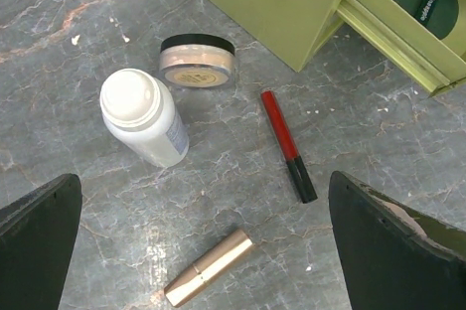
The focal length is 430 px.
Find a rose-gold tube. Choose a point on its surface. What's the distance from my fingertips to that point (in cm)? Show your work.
Where the fingertips would meet: at (202, 183), depth ≈ 14.9 cm
Rose-gold tube: at (229, 251), depth ≈ 33.9 cm
Forward = object depth - fingertip depth = 33.9 - 14.9 = 19.0 cm
Right of the fingertips ≈ 1.8 cm
Down from the fingertips ≈ 7.8 cm
Straight-line distance = √(forward² + right² + down²) = √(19.0² + 1.8² + 7.8²) = 20.6 cm
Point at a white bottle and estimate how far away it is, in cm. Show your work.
Pixel: (141, 118)
Edges: (113, 134), (174, 103)
Size in pixels = √((174 - 113)² + (134 - 103)²) = 68 px
Physical size ≈ 3.9 cm
Distance = focal length · physical size / size in pixels = 430 · 3.9 / 68 = 24.7 cm
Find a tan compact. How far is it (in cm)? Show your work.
Pixel: (197, 54)
Edges: (160, 61), (234, 61)
Size in pixels = 234 - 160 = 74 px
Physical size ≈ 5.9 cm
Distance = focal length · physical size / size in pixels = 430 · 5.9 / 74 = 34.3 cm
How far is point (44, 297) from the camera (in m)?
0.11
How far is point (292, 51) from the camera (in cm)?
35.7
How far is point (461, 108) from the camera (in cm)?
37.3
